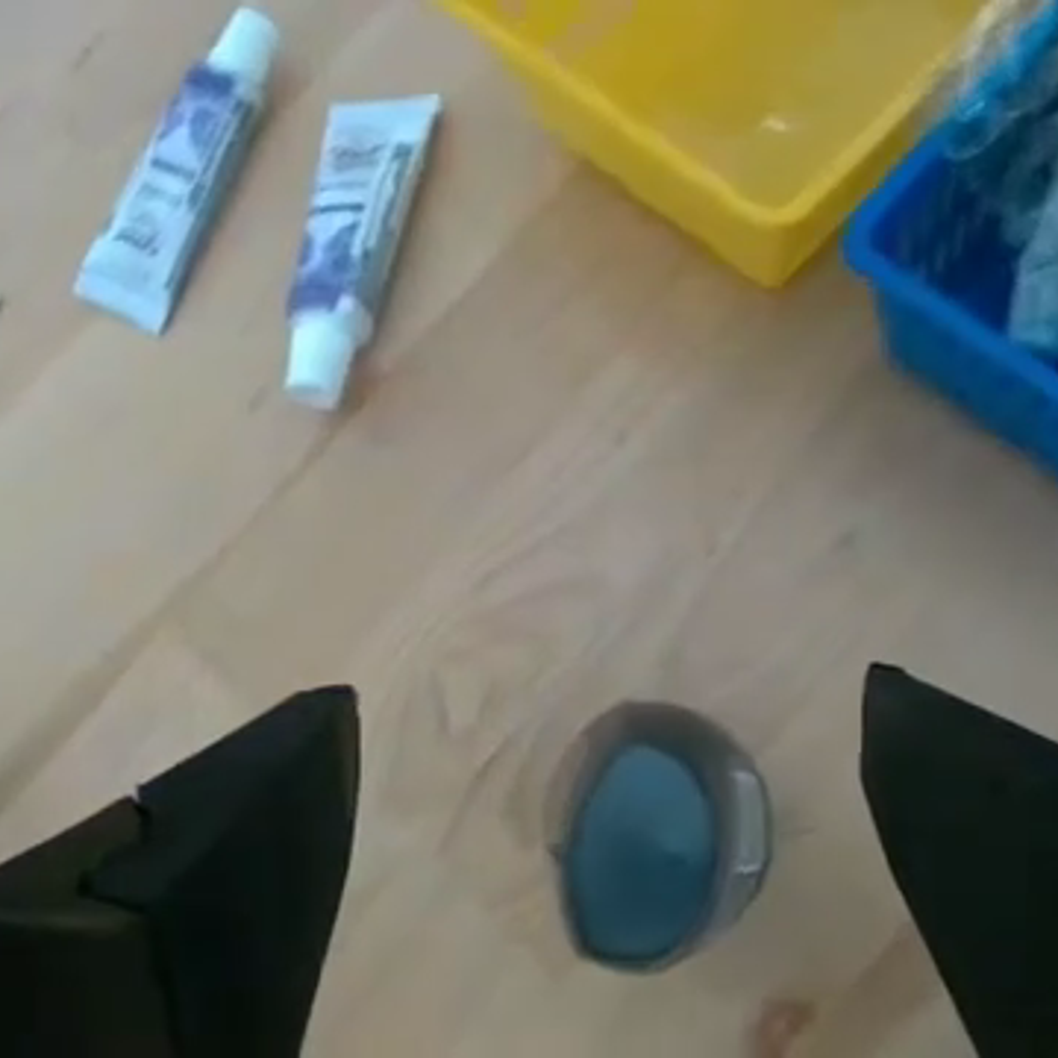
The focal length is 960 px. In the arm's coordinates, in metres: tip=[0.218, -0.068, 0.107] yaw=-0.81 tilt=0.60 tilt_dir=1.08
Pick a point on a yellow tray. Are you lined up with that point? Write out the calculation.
Yellow tray: pixel (745, 148)
Where the gripper would land, going straight down: (638, 717)
Error right in the image ≈ 0.027 m
Error up in the image ≈ 0.154 m
Image right, in the arm's axes = (cos(yaw), sin(yaw)) = (cos(-0.81), sin(-0.81)) = (0.689, -0.724)
Image up, in the arm's axes = (-sin(yaw), cos(yaw)) = (0.724, 0.689)
Move = error right · image right + error up · image up = 0.027 · (0.689, -0.724) + 0.154 · (0.724, 0.689) = (0.130, 0.087) m
Goal = tip + move = (0.218, -0.068) + (0.130, 0.087) = (0.348, 0.019) m
Length of the move = √(0.130² + 0.087²) = 0.156 m
Lined up (within 0.02 m)? 0.156 ≥ 0.02, so no
